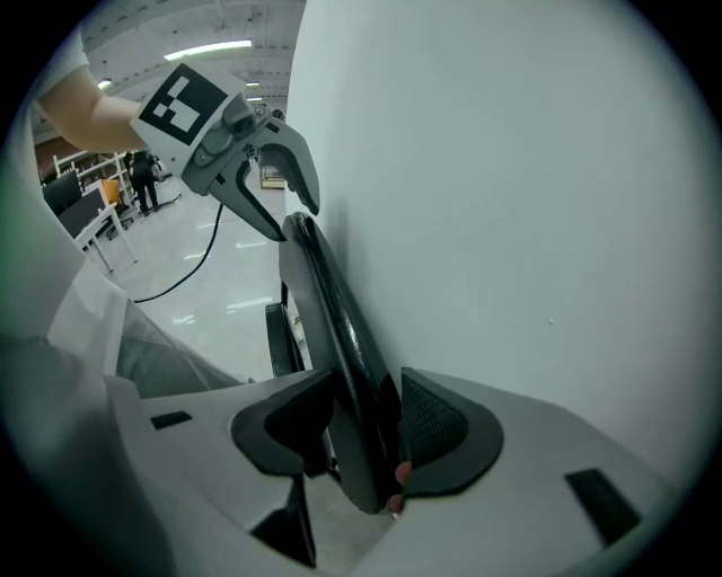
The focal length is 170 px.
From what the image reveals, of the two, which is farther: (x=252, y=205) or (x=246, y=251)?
(x=246, y=251)

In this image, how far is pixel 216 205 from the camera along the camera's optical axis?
2.114 meters

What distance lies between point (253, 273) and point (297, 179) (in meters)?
1.477

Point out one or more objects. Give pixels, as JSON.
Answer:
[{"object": "person", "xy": [146, 180]}]

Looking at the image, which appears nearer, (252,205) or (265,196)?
(252,205)

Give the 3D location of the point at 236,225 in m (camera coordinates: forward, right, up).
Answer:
(1.787, -1.598, 0.770)

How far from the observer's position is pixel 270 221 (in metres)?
0.164

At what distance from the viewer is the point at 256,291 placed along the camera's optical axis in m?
1.218

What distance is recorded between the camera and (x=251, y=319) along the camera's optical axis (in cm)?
105.1

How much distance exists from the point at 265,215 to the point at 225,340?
1.169 metres

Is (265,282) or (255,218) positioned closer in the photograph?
(255,218)

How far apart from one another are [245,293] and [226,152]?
1.356 m

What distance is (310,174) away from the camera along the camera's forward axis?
0.514 feet

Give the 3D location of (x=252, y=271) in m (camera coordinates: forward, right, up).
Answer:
(1.348, -0.983, 0.141)

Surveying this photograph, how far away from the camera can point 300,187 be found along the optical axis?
162 mm

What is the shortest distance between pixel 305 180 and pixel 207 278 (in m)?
1.670

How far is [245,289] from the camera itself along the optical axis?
1.207m

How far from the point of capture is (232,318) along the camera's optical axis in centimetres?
102.0
